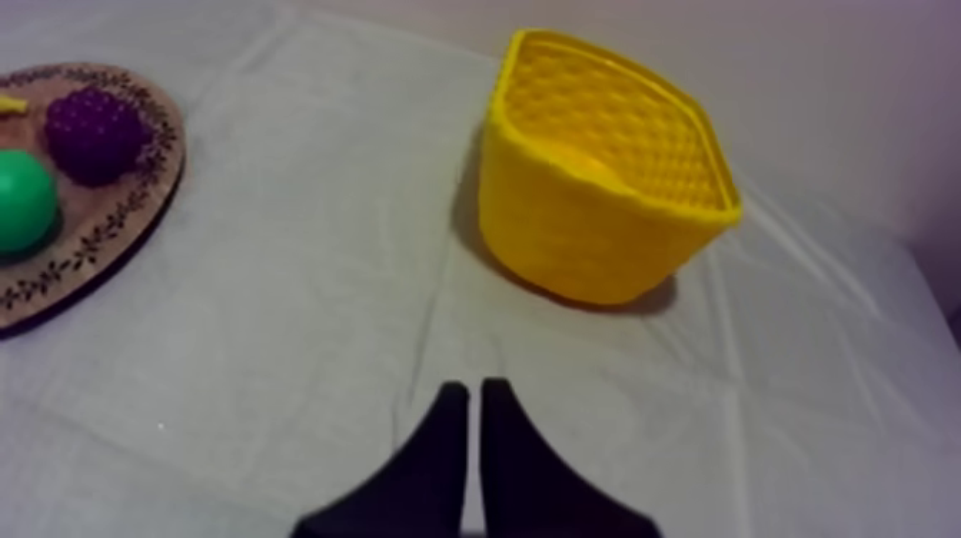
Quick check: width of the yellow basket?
6.2 inches
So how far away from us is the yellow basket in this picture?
11.8 inches
